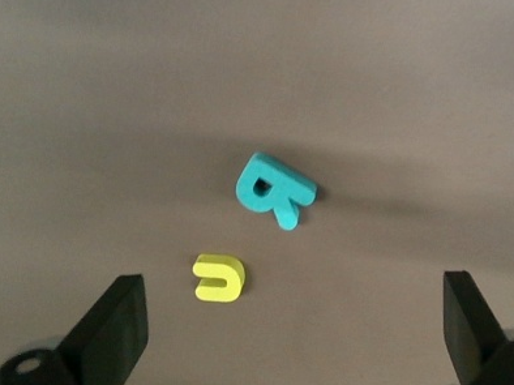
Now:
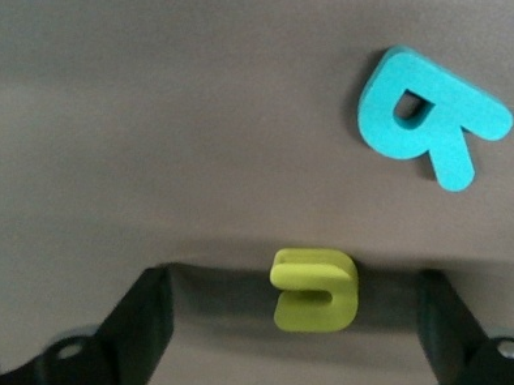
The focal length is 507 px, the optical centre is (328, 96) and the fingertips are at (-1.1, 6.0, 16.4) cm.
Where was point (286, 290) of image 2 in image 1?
[202, 277]
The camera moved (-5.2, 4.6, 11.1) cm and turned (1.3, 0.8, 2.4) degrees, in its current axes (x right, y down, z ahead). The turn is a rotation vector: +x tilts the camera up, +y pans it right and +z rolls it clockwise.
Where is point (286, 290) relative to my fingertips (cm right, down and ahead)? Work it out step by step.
Match in image 1: (202, 277)
Lens distortion: small
Corrected for the turn = (202, 277) rotated by (-1.3, -0.8, -2.4) degrees = (201, 296)
Shift in x = 201 - 286 = -85 px
Pixels from centre = 201 - 328 = -127 px
Depth = (focal length * move right - pixels from centre * move ahead) / shift = (507 * (-5.2) - (-127) * 11.1) / (-85) = (-2636.4 - (-1409.7)) / (-85) = -1226.7 / (-85) = 14.4 cm
Right of the camera = (x - centre x) * depth / focal length = (286 - 328) * 14.4 / 507 = -1.2 cm
Down from the camera = (y - centre y) * depth / focal length = (290 - 96) * 14.4 / 507 = 5.5 cm
From the fingertips = (right, down, depth) - fingertips = (-1.2, 5.5, 14.4) - (-1.1, 6.0, 16.4) = (-0.1, -0.5, -2.0) cm
Would the fingertips close on that exact spot? yes
